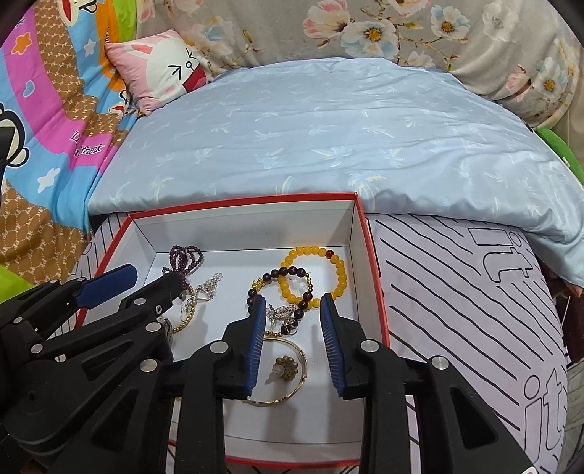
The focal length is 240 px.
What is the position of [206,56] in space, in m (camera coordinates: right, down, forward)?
(-0.360, -0.773, 0.740)

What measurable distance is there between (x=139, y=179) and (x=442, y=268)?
1.374 feet

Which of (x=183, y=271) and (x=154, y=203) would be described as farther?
(x=154, y=203)

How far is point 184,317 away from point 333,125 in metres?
0.34

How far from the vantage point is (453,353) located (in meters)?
0.14

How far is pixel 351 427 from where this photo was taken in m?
0.12

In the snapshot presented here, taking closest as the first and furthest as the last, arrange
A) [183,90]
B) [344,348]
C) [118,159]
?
[344,348]
[118,159]
[183,90]

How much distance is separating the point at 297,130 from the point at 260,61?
2.338 feet

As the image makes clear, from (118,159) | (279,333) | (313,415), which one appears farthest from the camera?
(118,159)

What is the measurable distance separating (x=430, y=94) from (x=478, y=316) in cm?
64.9

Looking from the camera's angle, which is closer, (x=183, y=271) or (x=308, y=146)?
(x=183, y=271)

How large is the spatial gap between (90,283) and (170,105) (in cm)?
73.7

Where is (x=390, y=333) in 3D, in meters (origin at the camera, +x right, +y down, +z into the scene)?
(0.079, 0.076, 0.166)

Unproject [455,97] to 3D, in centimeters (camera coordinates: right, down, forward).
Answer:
(52.5, -45.7, 52.7)

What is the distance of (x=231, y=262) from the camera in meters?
0.23

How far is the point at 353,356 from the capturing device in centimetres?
7.4

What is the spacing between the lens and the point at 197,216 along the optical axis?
0.684 feet

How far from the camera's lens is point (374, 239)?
0.756ft

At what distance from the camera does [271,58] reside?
29.77 inches

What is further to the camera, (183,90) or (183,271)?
(183,90)

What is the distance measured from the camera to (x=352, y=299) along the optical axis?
0.628 feet

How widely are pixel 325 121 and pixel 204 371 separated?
38.6cm

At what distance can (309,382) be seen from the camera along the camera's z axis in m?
0.15
